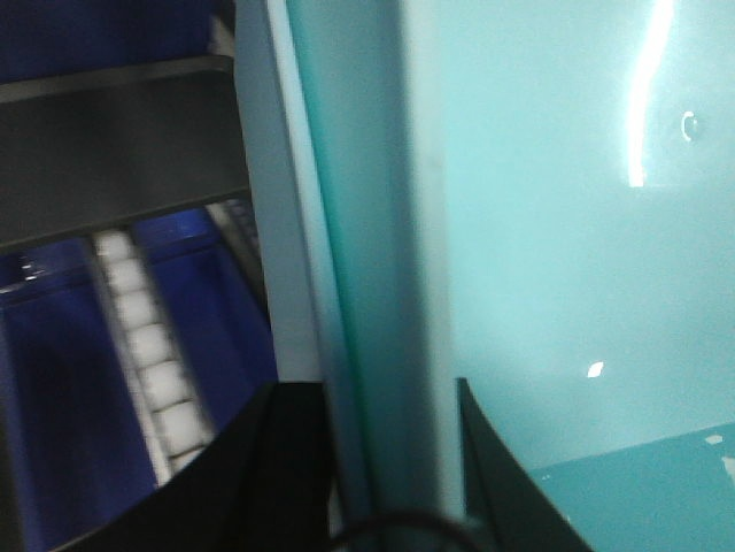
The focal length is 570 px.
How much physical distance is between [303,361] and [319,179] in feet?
0.146

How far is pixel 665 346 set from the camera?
0.215 m

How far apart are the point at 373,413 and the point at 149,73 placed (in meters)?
0.600

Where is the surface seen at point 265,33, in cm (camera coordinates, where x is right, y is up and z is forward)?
(-1.8, 4.4, 11.5)

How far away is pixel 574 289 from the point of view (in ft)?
0.647

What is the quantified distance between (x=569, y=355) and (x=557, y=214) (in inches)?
1.93

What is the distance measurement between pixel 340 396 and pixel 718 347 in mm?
196

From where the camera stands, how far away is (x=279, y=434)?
3.44 inches

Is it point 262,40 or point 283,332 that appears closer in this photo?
point 262,40

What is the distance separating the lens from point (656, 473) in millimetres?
207

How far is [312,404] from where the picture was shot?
0.093 metres

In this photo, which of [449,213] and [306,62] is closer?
[306,62]

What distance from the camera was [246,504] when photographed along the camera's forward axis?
72 millimetres

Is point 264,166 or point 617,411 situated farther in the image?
point 617,411

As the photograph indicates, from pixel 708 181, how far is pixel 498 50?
10.8cm

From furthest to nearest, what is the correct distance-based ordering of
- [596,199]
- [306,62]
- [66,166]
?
[66,166]
[596,199]
[306,62]

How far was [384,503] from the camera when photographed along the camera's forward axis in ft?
0.279

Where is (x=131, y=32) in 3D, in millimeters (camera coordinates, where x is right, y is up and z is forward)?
(-222, 217, 570)

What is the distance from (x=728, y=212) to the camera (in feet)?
0.725

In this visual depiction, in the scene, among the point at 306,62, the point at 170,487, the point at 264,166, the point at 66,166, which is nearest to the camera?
the point at 170,487

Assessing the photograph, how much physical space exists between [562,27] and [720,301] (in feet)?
0.411

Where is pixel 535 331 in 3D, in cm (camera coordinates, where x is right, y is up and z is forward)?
(6.1, -2.7, 19.1)

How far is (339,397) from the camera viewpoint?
89 mm
